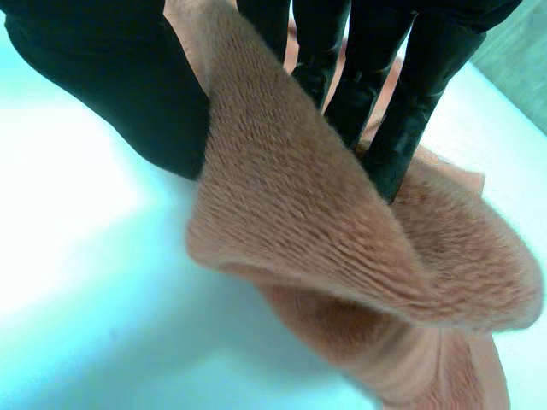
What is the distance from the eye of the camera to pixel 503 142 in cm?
48.2

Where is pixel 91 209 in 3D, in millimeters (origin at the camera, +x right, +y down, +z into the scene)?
(-109, 5, 204)

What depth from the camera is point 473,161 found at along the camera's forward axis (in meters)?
0.406

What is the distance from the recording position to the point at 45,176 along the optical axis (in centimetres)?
20.5

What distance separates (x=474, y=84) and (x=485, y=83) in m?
0.047

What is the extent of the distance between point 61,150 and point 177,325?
13.4cm

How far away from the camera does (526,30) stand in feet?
1.871

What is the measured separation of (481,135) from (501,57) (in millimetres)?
258

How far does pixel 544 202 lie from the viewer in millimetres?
427

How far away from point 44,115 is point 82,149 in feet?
0.119

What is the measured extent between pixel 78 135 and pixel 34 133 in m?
0.025

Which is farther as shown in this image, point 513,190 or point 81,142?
point 513,190

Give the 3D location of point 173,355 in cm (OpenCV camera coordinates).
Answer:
(-5.3, 8.4, 18.4)

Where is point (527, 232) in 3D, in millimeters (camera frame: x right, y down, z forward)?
(282, 33, 365)

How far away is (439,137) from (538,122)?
1.080ft

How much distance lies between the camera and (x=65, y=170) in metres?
0.210

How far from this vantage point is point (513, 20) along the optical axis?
58.0 cm

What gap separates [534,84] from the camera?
579 mm

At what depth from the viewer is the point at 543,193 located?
1.438ft
